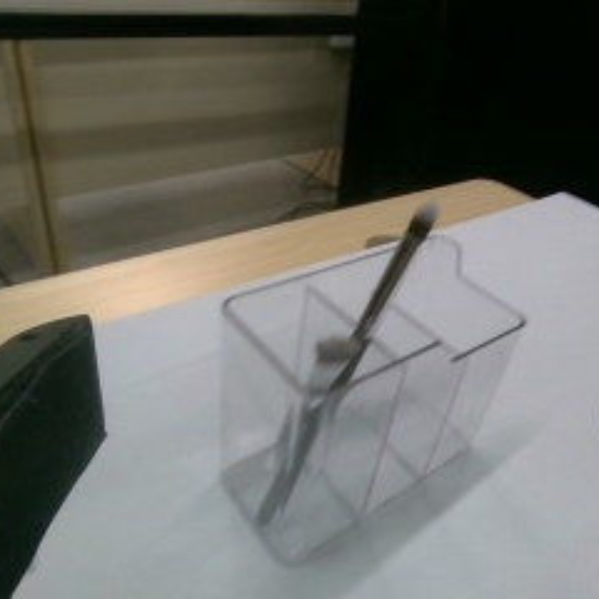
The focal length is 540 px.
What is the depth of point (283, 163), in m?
2.28
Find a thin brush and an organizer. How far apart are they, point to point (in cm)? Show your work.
Thin brush: at (355, 358), depth: about 19.7 cm
Organizer: at (368, 400), depth: about 18.7 cm
Difference across the image: about 1.4 cm
Depth difference = 19.7 - 18.7 = 1.0 cm
Total distance = sqrt(difference across the image^2 + depth difference^2) = sqrt(1.4^2 + 1.0^2) = 1.7 cm
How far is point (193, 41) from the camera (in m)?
1.41
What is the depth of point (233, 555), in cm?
22.7
